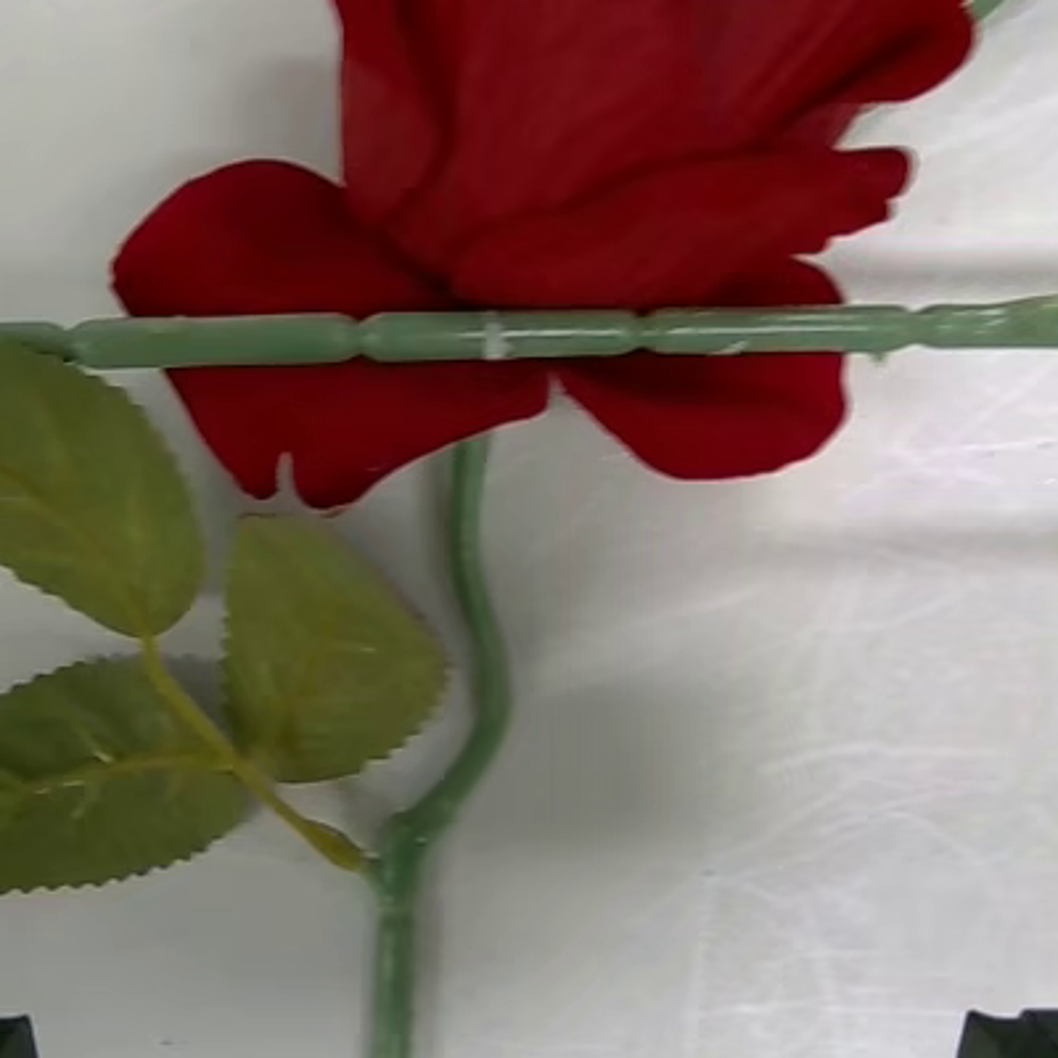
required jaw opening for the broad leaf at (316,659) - 3.0 cm
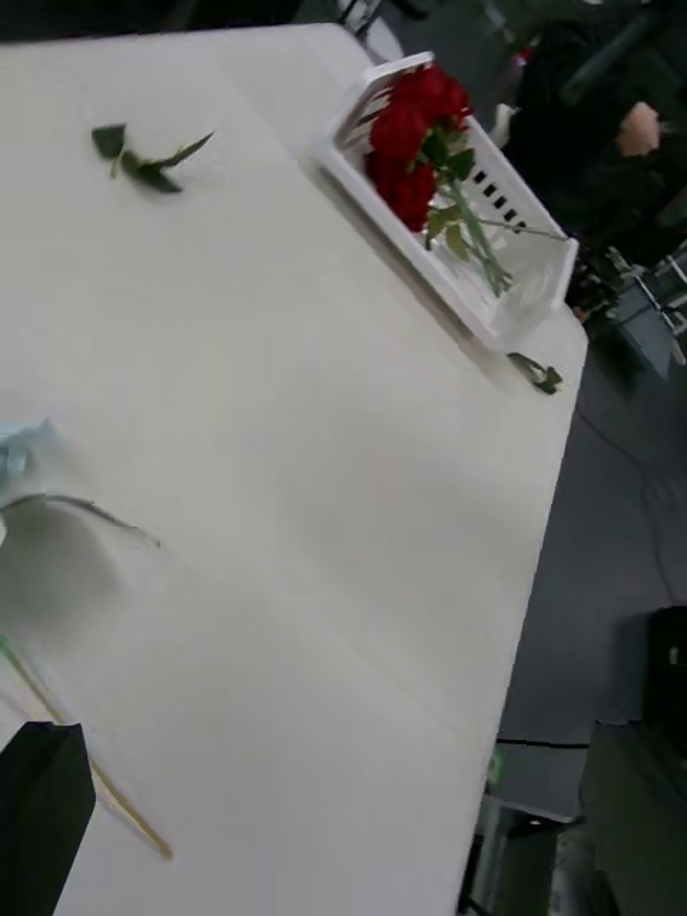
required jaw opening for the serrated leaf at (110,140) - 2.6 cm
